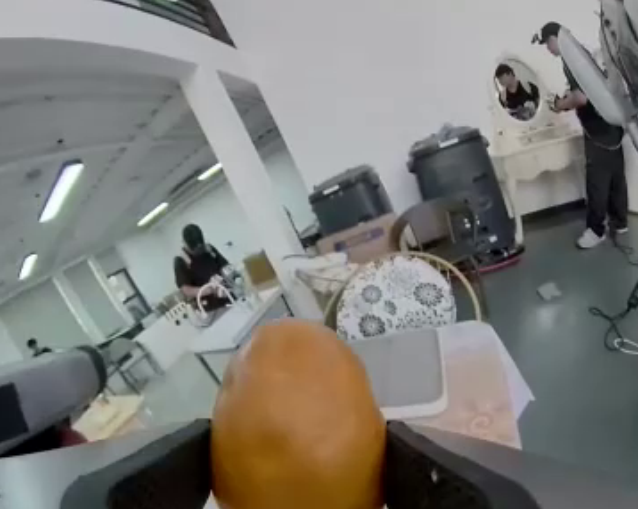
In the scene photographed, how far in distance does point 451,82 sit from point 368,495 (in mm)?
2774

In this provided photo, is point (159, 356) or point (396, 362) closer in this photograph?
point (396, 362)

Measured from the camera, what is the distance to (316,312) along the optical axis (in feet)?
7.086

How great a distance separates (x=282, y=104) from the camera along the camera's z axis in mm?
2500

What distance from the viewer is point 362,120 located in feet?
7.780

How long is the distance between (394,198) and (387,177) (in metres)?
0.208

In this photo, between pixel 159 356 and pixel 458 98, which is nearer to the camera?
pixel 458 98

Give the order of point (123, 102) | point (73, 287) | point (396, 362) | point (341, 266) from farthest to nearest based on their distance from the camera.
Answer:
point (73, 287), point (123, 102), point (341, 266), point (396, 362)

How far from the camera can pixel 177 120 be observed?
2375 millimetres

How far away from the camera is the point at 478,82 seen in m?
1.997

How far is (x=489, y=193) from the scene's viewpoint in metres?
1.686

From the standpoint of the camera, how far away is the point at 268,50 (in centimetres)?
232.4

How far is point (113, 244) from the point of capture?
4.553 metres

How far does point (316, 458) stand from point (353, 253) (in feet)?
6.122

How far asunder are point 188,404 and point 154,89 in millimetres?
2955

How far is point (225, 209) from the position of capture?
5.258 metres

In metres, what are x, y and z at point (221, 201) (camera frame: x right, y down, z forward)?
(-1.940, -1.102, 5.227)

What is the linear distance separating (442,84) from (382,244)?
1.560m

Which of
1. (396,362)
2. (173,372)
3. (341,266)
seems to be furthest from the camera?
(173,372)

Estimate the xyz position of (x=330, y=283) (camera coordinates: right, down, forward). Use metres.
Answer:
(0.066, 0.161, 1.475)

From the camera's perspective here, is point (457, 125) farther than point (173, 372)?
No

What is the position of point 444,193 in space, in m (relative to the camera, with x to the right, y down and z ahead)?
(0.854, -0.430, 1.778)

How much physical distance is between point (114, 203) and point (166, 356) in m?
2.638
